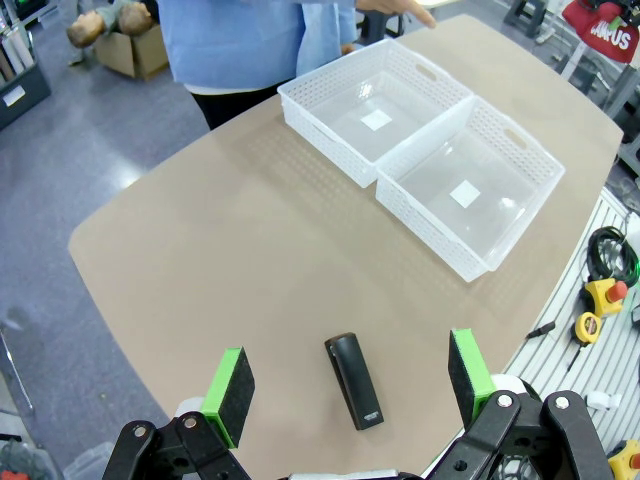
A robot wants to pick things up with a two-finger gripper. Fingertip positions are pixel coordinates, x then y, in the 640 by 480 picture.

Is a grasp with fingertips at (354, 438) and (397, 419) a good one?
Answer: No

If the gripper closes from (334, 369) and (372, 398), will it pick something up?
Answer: No

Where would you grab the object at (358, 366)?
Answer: [[332, 387], [372, 373]]

